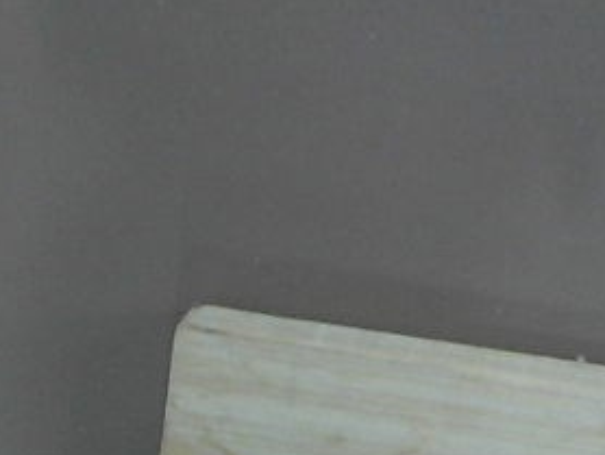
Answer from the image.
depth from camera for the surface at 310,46 26.1cm
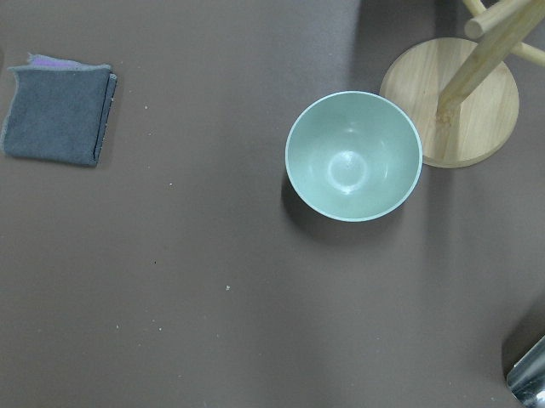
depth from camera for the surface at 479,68 34.1cm
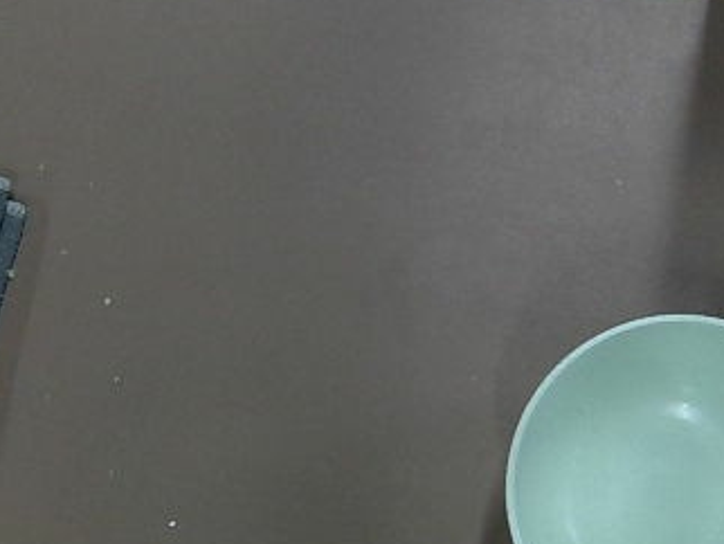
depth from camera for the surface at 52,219 47.9cm
